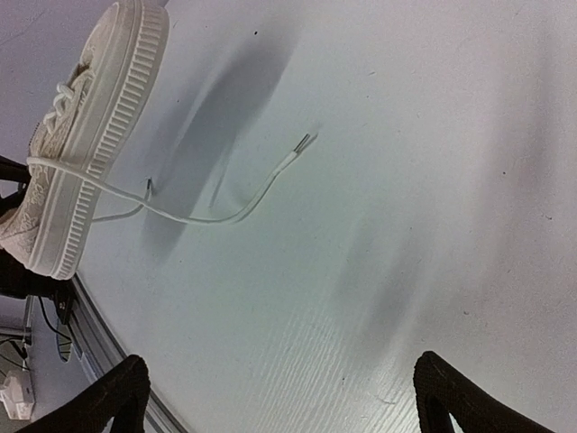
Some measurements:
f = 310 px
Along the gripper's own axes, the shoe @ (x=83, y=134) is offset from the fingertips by 13.9 centimetres to the left, 5.8 centimetres up and 12.6 centimetres forward.
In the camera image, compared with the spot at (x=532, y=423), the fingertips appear higher.
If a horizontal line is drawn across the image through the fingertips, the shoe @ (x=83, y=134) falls above it.
